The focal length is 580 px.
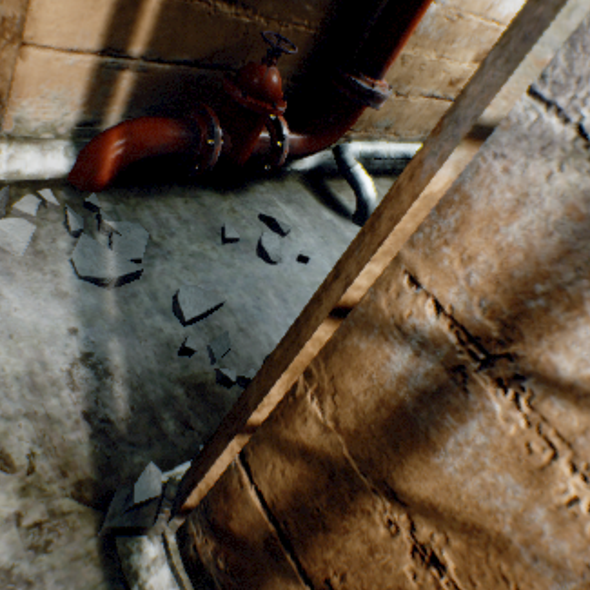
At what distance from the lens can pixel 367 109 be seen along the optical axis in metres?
3.93

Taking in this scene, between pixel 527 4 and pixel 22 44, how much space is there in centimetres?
203

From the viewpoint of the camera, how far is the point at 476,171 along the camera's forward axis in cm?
88

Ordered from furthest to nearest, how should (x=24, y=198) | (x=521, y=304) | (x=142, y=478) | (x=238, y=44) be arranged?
(x=238, y=44) > (x=24, y=198) > (x=142, y=478) > (x=521, y=304)

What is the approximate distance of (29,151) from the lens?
99.2 inches

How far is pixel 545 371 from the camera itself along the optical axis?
0.85 m

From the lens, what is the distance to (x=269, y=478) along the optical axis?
1307 mm

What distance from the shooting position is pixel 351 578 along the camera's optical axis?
1181 millimetres

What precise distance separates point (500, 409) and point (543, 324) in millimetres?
151

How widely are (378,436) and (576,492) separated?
1.06ft

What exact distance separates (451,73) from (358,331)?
3693 millimetres

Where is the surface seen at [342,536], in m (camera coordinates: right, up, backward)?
(0.08, -0.46, -1.18)

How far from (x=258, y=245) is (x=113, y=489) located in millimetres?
1513

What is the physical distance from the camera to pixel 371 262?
1.02 meters

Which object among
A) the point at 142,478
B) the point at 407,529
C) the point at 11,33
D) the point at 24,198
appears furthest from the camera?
the point at 24,198

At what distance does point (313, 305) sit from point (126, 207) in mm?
1821

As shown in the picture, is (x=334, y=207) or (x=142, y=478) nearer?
(x=142, y=478)

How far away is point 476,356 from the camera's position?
0.92 meters

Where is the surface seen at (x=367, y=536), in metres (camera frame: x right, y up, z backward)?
(0.13, -0.44, -1.14)

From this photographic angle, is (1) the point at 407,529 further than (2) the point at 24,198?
No

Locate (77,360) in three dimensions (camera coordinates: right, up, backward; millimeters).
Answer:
(-790, -228, -2063)

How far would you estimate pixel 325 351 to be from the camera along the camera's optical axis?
1.15m

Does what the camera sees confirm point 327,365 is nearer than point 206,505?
Yes
